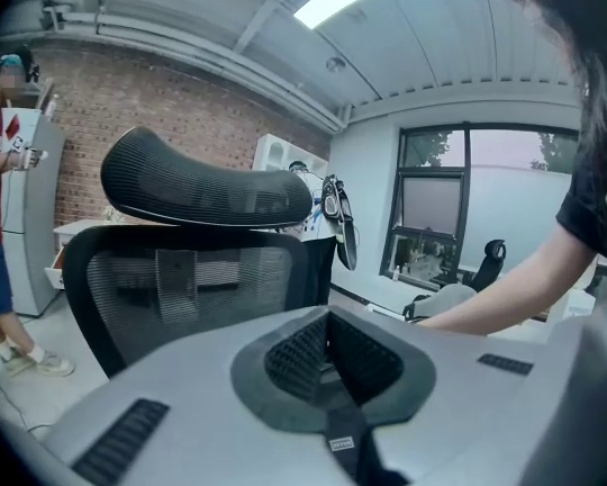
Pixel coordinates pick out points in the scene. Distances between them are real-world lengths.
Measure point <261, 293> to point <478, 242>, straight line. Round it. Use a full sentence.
From point <261, 293> to point <478, 242> it is 2.2 m.
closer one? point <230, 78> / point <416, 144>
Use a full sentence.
Of point <416, 144> and point <230, 78>, the one nearer the lens is point <230, 78>.
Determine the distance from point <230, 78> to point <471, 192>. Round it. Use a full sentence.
From point <230, 78> to point <471, 192> it is 3.0 m.
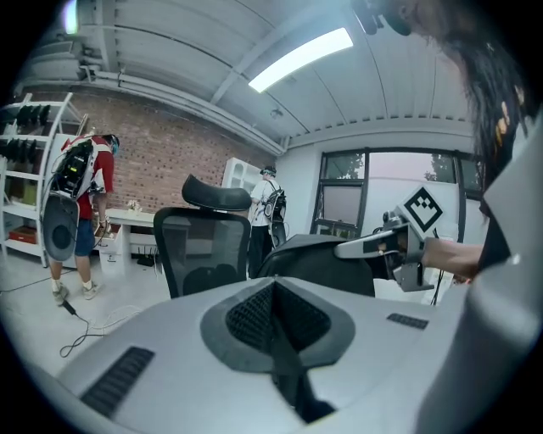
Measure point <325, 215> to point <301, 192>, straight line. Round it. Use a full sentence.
From point <325, 215> to point <301, 192> it is 0.7 m.
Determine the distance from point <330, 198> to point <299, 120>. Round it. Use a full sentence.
From point <330, 198> to point <299, 120> it is 1.6 m.
